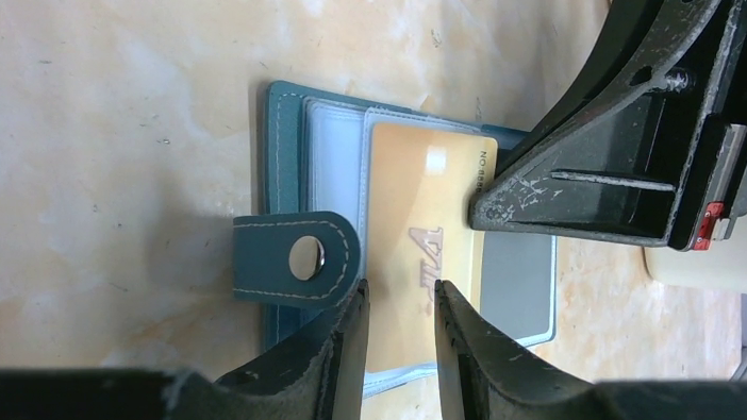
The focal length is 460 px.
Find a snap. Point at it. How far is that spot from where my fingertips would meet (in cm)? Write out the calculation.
Where the fingertips would meet: at (398, 291), depth ≈ 14.9 cm
Snap: at (297, 259), depth ≈ 11.5 cm
Ahead = object depth − fingertip depth = 11.5 − 14.9 = -3.4 cm
Right of the fingertips ≈ -2.5 cm
Down from the fingertips ≈ -1.2 cm
Straight-line distance = √(ahead² + right² + down²) = √((-3.4)² + (-2.5)² + (-1.2)²) = 4.4 cm
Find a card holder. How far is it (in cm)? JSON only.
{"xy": [283, 147], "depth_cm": 13.3}
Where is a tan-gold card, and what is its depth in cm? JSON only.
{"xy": [418, 189], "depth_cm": 16.2}
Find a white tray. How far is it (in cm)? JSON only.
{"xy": [727, 263], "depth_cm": 32.3}
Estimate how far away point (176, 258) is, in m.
0.120
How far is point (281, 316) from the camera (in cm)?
13.6
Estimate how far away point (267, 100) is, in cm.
13.2
